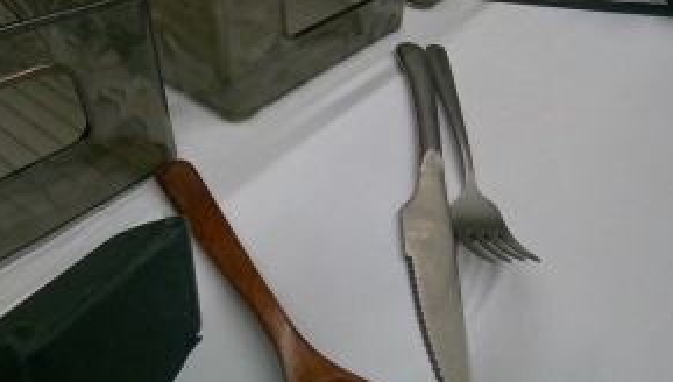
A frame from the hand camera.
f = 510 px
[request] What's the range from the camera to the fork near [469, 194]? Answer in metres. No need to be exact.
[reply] 0.22 m
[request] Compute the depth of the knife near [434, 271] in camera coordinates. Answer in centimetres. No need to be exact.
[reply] 19 cm
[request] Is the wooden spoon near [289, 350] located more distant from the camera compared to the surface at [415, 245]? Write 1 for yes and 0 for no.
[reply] 0
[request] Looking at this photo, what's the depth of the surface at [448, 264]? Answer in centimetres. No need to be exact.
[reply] 19 cm
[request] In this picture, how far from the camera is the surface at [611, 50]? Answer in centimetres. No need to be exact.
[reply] 33 cm
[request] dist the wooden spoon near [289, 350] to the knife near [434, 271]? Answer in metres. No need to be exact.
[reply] 0.06 m
